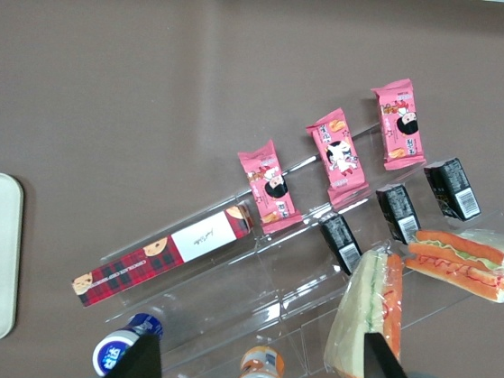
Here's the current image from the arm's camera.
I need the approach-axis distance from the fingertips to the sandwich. approximately 171 mm
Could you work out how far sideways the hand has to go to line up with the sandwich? right: 184 mm
